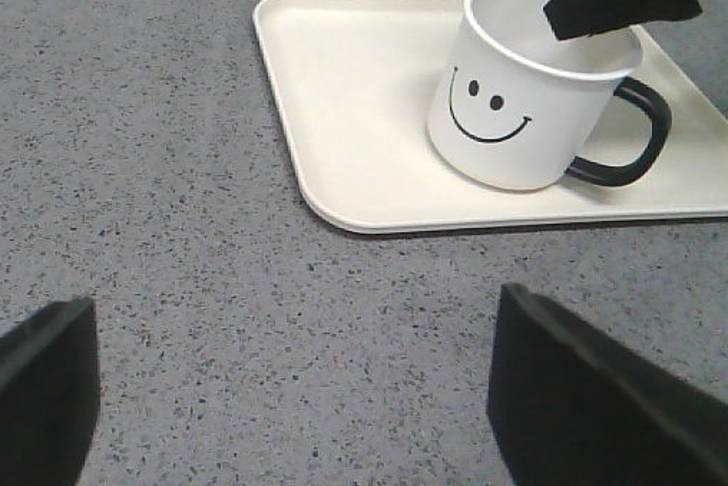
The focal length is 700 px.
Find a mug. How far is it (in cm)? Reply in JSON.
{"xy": [522, 95], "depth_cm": 34.9}
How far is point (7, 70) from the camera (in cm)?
40.7
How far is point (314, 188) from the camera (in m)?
0.378
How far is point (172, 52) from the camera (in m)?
0.446
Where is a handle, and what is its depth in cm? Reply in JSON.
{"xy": [631, 89], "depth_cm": 35.5}
